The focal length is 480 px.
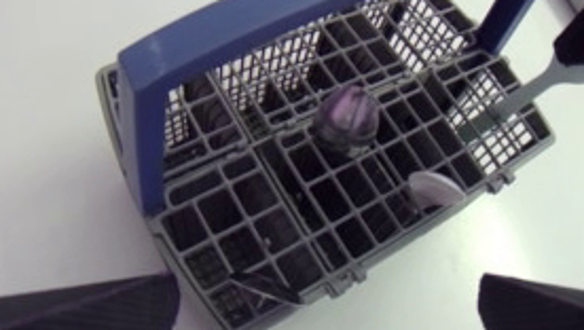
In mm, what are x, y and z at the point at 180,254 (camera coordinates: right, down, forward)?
(-46, 37, 192)

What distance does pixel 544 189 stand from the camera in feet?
1.241

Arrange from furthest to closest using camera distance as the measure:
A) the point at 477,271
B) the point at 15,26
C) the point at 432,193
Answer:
1. the point at 15,26
2. the point at 477,271
3. the point at 432,193

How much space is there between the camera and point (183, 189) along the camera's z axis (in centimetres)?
20.5

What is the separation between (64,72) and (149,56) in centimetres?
27.7

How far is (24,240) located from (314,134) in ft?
0.732

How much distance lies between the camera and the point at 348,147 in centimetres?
22.0

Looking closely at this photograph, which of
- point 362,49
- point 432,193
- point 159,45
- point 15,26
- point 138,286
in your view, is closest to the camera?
point 138,286

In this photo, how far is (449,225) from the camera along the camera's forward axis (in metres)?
0.350

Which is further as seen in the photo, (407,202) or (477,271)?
(477,271)

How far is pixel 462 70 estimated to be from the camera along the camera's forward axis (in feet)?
0.852

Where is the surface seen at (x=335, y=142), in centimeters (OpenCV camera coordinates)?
(2.0, -1.0, 21.9)

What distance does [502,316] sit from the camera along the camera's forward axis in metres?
0.089

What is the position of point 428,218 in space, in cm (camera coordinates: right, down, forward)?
(6.5, 2.6, 22.0)

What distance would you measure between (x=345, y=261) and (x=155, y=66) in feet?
0.394

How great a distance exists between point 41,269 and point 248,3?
0.831ft

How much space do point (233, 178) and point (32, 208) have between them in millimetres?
187

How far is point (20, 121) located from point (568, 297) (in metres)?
0.378

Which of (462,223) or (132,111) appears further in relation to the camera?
(462,223)

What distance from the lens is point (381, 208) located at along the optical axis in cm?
21.8

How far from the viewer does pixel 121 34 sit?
38.3 centimetres

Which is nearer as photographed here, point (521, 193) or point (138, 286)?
point (138, 286)

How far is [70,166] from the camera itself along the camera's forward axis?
327mm
